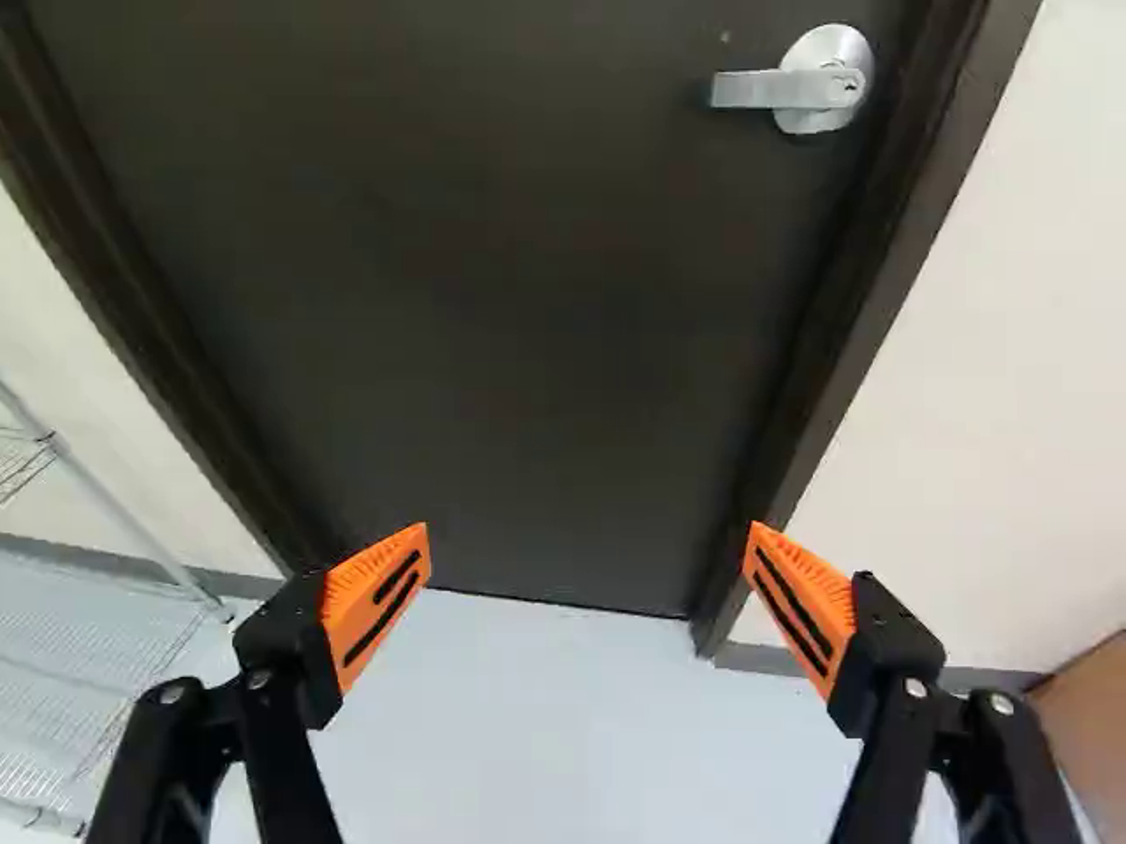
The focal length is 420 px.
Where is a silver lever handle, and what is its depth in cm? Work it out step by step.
Pixel: (815, 92)
Edges: (782, 60), (816, 132)
Size in pixels = √((816 - 782)² + (132 - 60)²) = 80 px
Physical size ≈ 6.5 cm
Depth = focal length · physical size / size in pixels = 420 · 6.5 / 80 = 34.1 cm
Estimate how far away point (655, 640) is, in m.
0.961
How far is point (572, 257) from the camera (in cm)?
48.6
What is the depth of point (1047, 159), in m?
0.320
